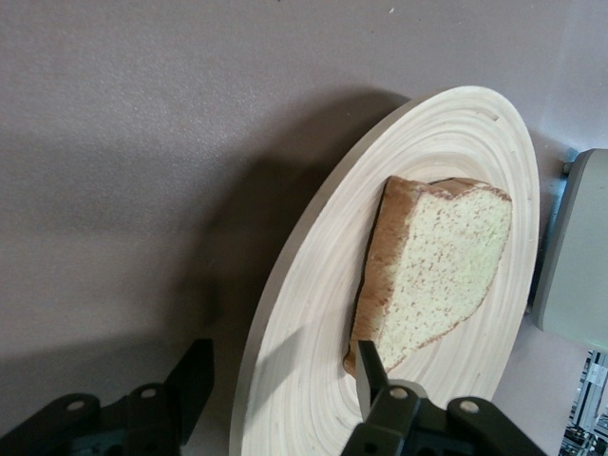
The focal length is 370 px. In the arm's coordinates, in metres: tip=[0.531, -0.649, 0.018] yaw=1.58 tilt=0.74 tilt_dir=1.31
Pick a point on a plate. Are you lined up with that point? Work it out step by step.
Plate: pixel (296, 406)
Going straight down, the gripper lands at: (283, 371)
Offset right in the picture ≈ 0.005 m
Offset up in the picture ≈ -0.020 m
Picture right, in the arm's axes = (cos(yaw), sin(yaw)) = (cos(1.58), sin(1.58)) = (-0.009, 1.000)
Picture up, in the arm's axes = (-sin(yaw), cos(yaw)) = (-1.000, -0.009)
Move = offset right * picture right + offset up * picture up = 0.005 * (-0.009, 1.000) + (-0.020) * (-1.000, -0.009) = (0.020, 0.005) m
Goal = tip + move = (0.531, -0.649) + (0.020, 0.005) = (0.551, -0.644) m
Distance to move = sqrt(0.020^2 + 0.005^2) = 0.021 m
Lined up (within 0.02 m)? 0.021 >= 0.02, so no
